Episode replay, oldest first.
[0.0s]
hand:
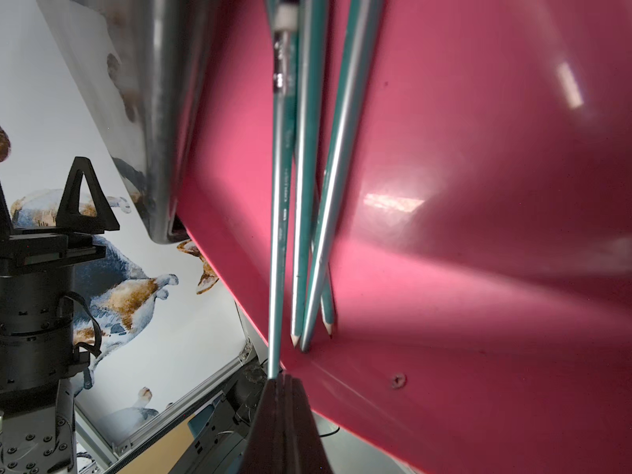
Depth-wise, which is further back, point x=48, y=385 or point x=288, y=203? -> point x=48, y=385
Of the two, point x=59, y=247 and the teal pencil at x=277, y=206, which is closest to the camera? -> teal pencil at x=277, y=206
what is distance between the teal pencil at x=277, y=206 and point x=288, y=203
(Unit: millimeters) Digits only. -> 4
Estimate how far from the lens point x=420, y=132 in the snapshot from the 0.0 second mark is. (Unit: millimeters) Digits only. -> 67
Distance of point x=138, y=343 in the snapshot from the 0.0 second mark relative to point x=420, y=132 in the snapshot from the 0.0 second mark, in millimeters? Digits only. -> 706
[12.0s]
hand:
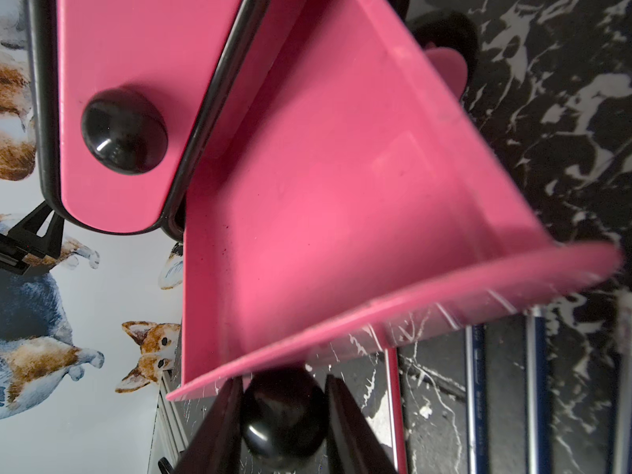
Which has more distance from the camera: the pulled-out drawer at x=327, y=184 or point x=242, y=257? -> point x=242, y=257
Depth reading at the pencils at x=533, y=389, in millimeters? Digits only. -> 120
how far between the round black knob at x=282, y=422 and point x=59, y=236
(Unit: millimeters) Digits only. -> 372
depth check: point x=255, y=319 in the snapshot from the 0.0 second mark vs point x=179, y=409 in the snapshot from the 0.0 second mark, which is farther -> point x=179, y=409 in the snapshot from the 0.0 second mark
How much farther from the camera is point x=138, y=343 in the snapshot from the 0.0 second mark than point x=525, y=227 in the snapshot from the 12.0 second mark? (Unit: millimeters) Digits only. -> 506
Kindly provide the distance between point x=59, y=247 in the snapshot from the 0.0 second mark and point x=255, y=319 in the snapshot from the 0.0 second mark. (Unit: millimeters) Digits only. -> 204
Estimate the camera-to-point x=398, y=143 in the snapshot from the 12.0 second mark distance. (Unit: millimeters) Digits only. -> 100
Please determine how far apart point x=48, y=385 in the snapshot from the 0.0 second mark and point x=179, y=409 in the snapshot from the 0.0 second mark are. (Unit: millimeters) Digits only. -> 552
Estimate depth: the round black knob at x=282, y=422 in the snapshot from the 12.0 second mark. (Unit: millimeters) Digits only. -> 73
